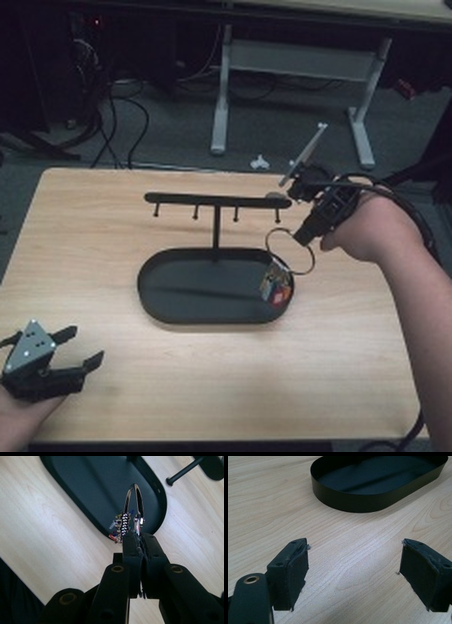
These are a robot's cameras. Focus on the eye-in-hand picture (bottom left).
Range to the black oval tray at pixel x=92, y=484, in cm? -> 32.4 centimetres
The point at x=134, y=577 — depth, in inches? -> 3.2 inches
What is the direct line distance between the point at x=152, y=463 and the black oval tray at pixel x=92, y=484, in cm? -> 13.6 centimetres
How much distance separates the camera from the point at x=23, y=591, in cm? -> 37.5 centimetres
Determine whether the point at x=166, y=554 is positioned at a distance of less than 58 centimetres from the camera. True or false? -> True
